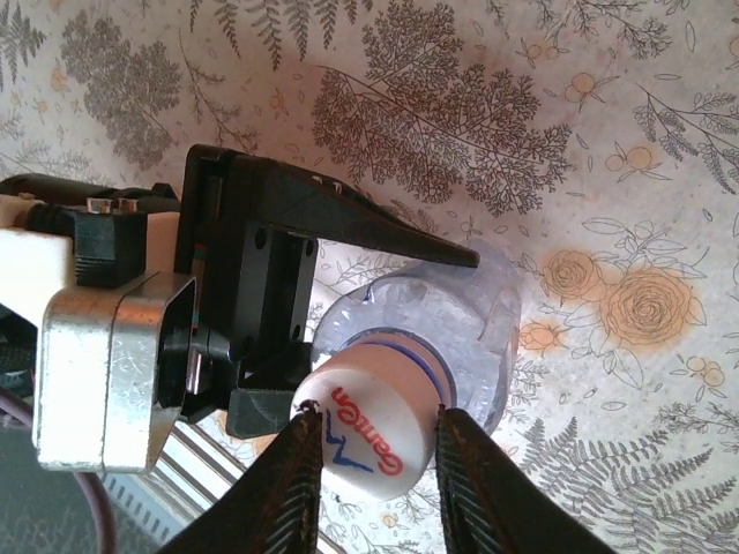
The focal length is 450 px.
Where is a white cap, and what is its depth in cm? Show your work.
Pixel: (378, 392)
Endpoints: (345, 348), (415, 484)
Apparent size = √((415 − 345)² + (484 − 348)²) = 153 px
Actual size ≈ 3.2 cm
Depth = focal length × actual size / apparent size = 450 × 3.2 / 153 = 9.4 cm
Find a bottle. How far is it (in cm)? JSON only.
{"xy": [422, 339], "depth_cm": 11.7}
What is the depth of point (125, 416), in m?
0.104
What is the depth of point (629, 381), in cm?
24.4
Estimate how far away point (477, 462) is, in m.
0.068
